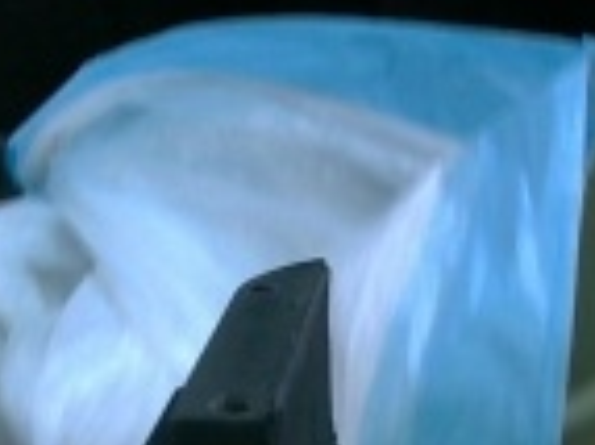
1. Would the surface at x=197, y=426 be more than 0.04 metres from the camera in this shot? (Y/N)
Y.
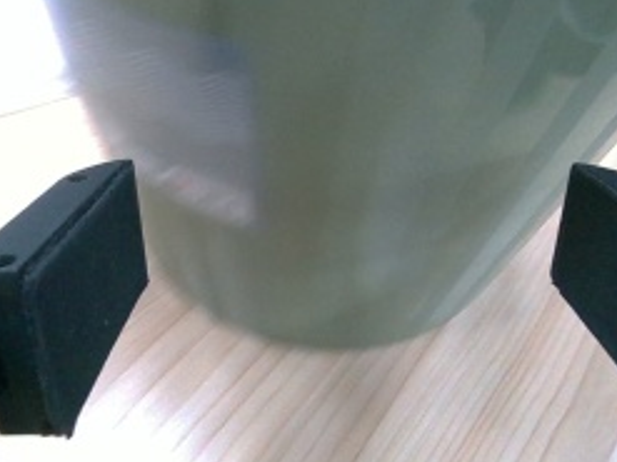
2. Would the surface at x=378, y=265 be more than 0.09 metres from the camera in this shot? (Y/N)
Y.
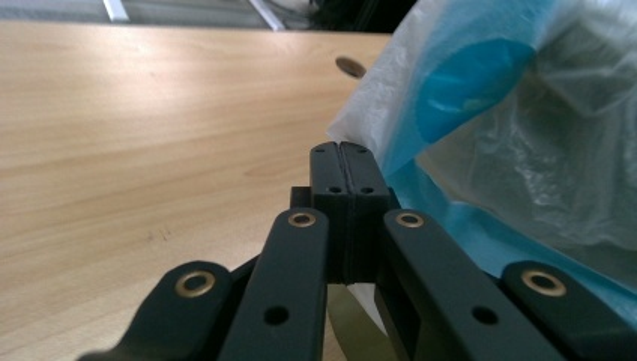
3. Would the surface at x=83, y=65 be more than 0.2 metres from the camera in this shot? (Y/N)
Y.
